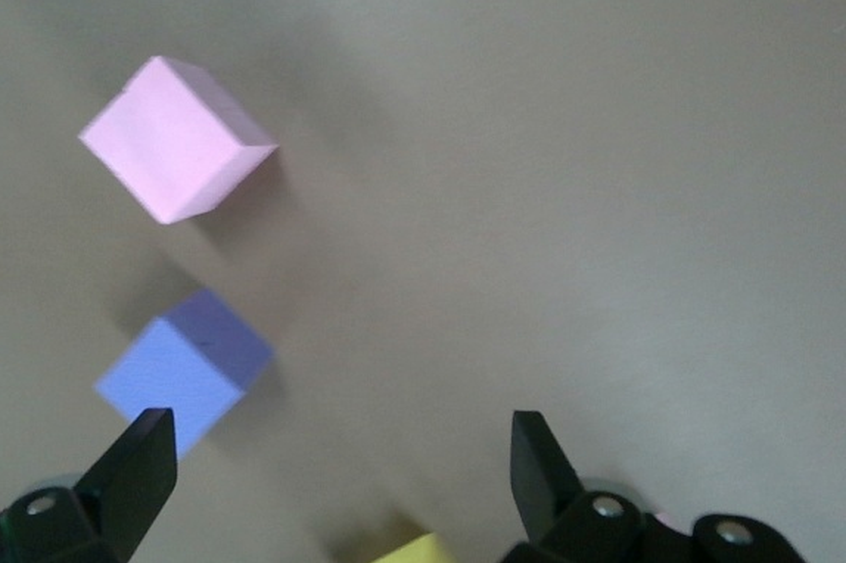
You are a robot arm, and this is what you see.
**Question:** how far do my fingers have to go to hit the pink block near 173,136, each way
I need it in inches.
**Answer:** Left 3.6 inches, up 3.8 inches, forward 5.1 inches

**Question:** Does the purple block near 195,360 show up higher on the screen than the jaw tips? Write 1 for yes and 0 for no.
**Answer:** 1

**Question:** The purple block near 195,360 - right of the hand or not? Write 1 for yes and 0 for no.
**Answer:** 0

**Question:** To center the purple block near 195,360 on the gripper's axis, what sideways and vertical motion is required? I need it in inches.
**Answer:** Left 3.4 inches, down 0.8 inches

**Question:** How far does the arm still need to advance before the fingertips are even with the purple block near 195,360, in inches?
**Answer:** About 5.4 inches

